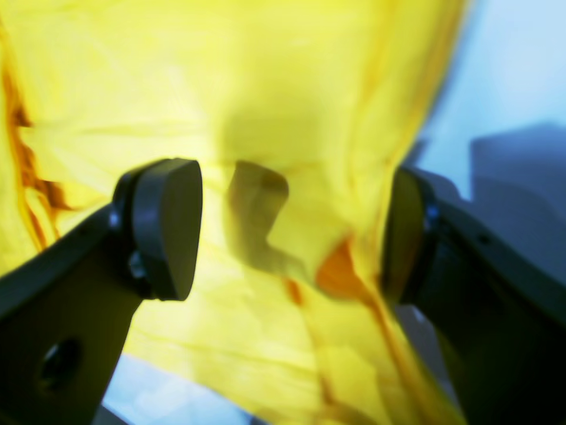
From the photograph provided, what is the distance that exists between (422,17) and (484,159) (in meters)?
0.044

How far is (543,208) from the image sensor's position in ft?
0.296

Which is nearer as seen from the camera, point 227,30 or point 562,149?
point 562,149

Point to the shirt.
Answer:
[258, 106]

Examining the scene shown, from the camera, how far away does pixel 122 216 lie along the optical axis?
0.076 m

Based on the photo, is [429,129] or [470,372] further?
[429,129]

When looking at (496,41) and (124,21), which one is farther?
(124,21)

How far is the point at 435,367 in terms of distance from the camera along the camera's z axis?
12.0 centimetres

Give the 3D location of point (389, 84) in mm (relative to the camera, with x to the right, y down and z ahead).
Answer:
(33, -40, 100)

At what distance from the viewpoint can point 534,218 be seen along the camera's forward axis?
9.2 centimetres

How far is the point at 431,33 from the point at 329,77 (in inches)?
1.28

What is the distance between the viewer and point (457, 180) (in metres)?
0.099

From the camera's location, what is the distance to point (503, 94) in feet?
0.283

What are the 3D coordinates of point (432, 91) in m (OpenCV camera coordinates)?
(0.044, -0.035, 0.094)

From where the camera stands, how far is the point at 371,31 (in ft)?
0.321

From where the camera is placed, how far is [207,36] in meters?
0.123

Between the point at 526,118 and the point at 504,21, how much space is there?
25 mm
